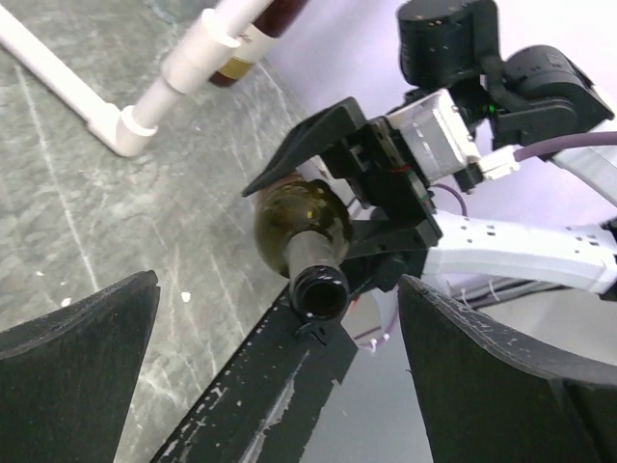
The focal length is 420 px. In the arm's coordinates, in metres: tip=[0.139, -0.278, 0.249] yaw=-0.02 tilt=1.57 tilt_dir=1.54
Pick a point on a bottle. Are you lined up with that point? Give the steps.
Bottle: pixel (302, 214)
Spot straight below the gripper: (53, 413)
Offset right in the image ≈ 0.066 m
Offset up in the image ≈ 0.108 m
Image right, in the arm's axes = (cos(yaw), sin(yaw)) = (cos(-0.02), sin(-0.02)) = (1.000, -0.020)
Image up, in the arm's axes = (-sin(yaw), cos(yaw)) = (0.020, 1.000)
Move = offset right × image right + offset up × image up = 0.066 × (1.000, -0.020) + 0.108 × (0.020, 1.000) = (0.068, 0.107) m
Target = tip + move = (0.139, -0.278) + (0.068, 0.107) = (0.207, -0.171) m
Distance to move = √(0.068² + 0.107²) = 0.127 m
Lined up (within 0.02 m)? 0.127 ≥ 0.02, so no
